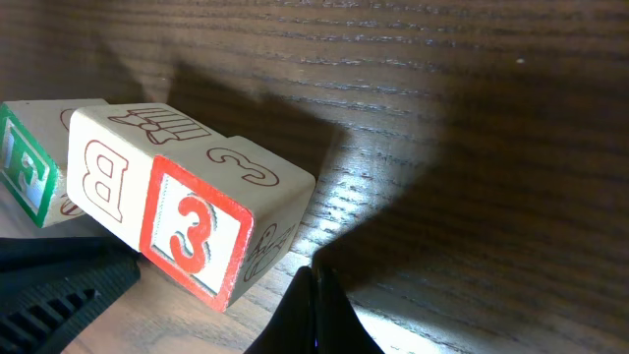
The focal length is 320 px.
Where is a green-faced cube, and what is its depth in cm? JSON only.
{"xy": [33, 119], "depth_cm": 9.8}
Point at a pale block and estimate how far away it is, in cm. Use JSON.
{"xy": [121, 133], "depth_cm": 7.7}
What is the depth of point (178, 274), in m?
0.077
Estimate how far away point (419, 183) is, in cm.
7.8
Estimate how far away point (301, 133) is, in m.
0.088
